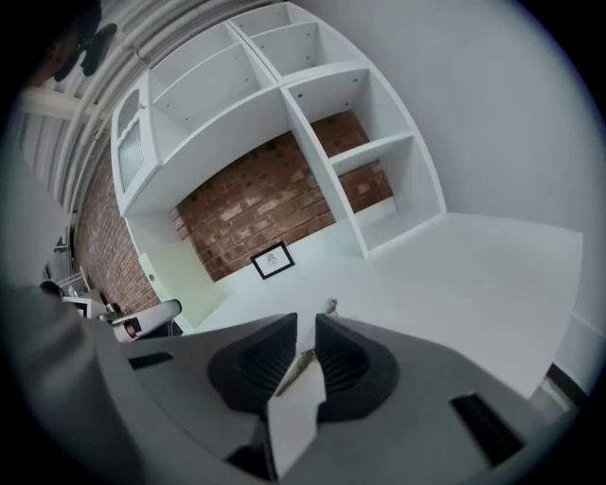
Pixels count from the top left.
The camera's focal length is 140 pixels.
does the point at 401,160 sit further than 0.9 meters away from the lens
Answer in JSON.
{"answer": false}

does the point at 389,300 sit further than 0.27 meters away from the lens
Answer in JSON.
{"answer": false}

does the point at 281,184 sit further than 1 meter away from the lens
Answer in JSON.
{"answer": false}

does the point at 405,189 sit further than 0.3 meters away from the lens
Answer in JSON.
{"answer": true}

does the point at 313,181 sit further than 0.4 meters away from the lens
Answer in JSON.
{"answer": true}

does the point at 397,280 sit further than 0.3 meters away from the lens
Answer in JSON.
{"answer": false}

